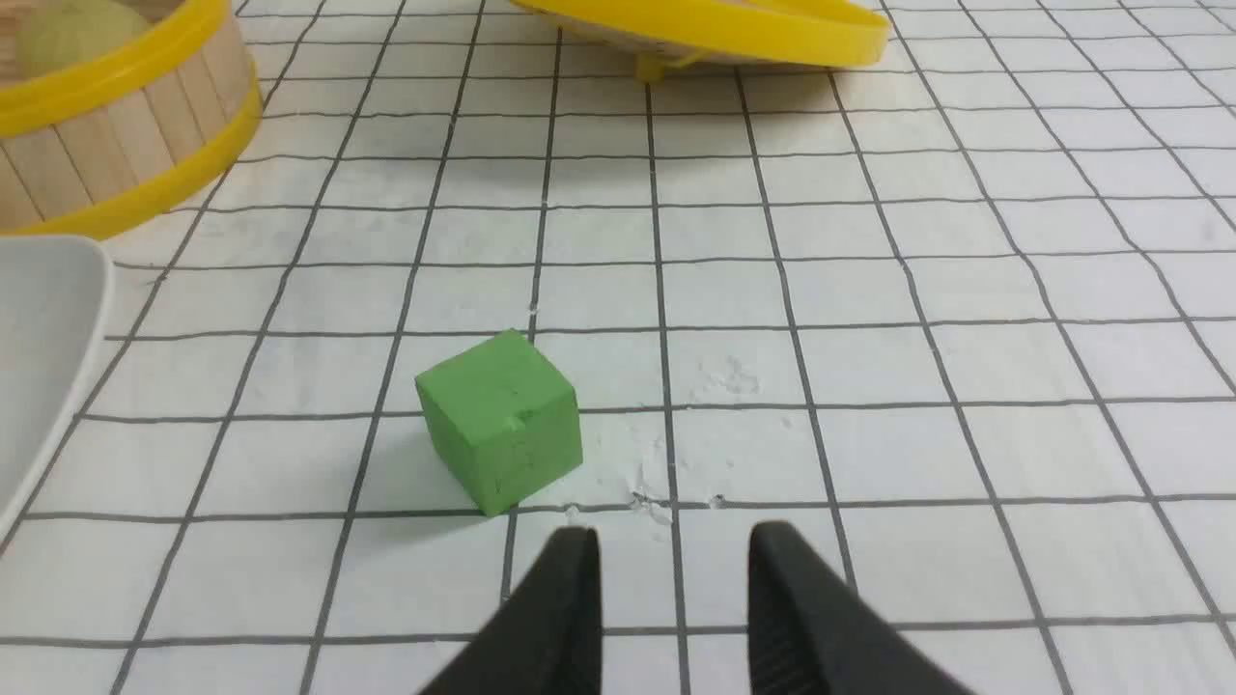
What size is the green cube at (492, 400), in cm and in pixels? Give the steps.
Actual size ~ 4.7 cm
Edges: (462, 352), (546, 485)
Apparent size = sqrt((546 - 462)**2 + (485 - 352)**2) = 157 px
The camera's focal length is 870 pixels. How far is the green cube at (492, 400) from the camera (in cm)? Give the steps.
Distance = focal length * actual size / apparent size = 870 * 4.7 / 157 = 26.0 cm
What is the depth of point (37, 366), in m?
0.29
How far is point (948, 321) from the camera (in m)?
0.32
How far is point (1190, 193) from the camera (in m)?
0.38
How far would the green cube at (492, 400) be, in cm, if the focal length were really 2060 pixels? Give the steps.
Distance = focal length * actual size / apparent size = 2060 * 4.7 / 157 = 61.7 cm
